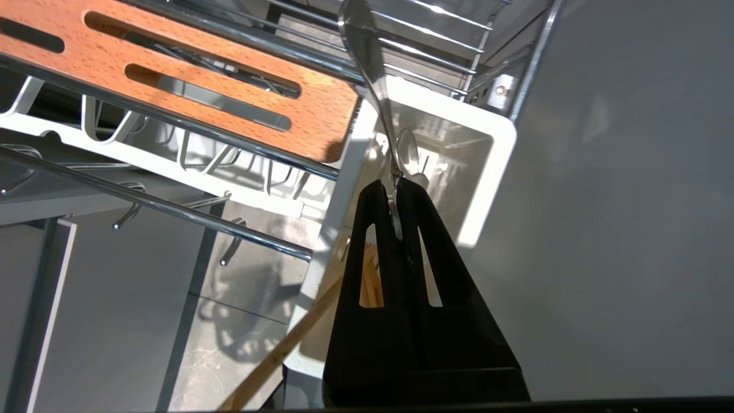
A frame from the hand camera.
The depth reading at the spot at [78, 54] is 7.9 in.
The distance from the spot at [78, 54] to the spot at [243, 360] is 34.7 in.
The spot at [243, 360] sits 36.9 in from the camera.
